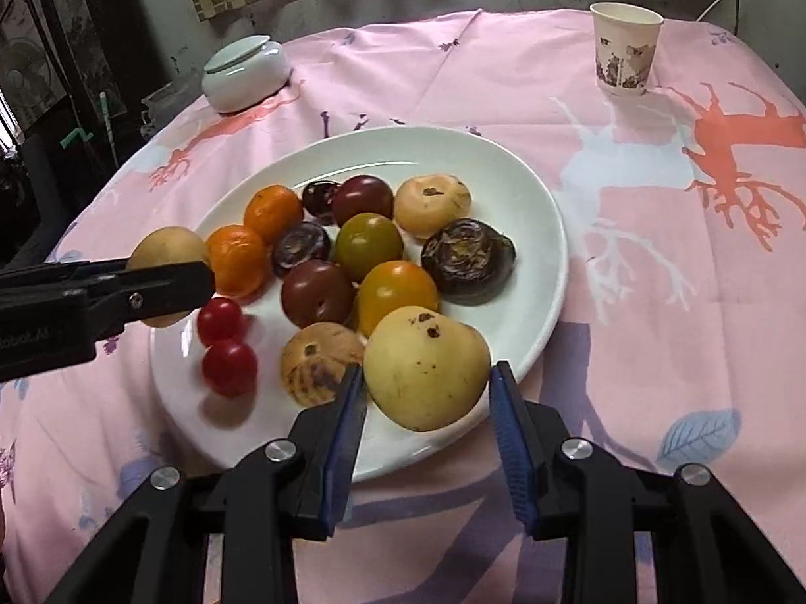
The pale yellow fruit at (427, 365) — how wide is it in reality? 3.6 cm
Camera-wise, the paper cup at (624, 29) or the pale yellow fruit at (427, 365), which is closer? the pale yellow fruit
Estimate the distance that separates the paper cup at (624, 29) and the plate at (510, 199). 21.5 cm
I'd like the distance from the camera to the plate at (510, 199). 23.8 cm
